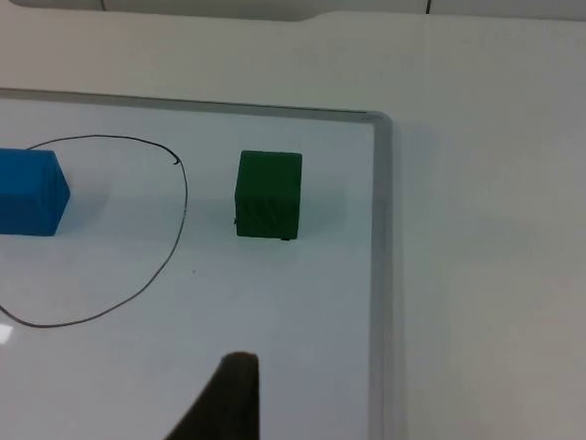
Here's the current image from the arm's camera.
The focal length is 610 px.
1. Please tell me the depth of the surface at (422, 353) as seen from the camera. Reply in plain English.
Seen from the camera, the surface at (422, 353) lies at a depth of 16.5 inches.
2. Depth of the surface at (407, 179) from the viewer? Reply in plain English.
Relative to the camera, the surface at (407, 179) sits at a depth of 21.2 inches.
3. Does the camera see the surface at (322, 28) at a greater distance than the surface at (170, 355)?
Yes
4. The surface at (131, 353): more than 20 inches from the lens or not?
No
